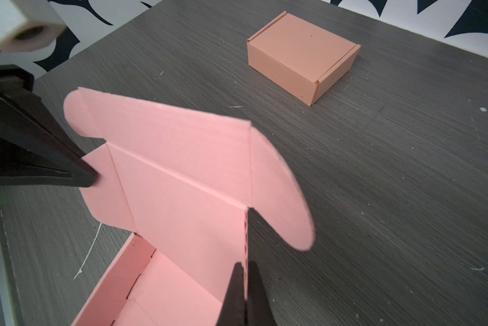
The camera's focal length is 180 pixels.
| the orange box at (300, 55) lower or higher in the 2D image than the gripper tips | higher |
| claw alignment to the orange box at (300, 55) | 9.0 cm right; 10.3 cm up |
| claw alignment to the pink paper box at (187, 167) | 3.1 cm left; 4.1 cm up |
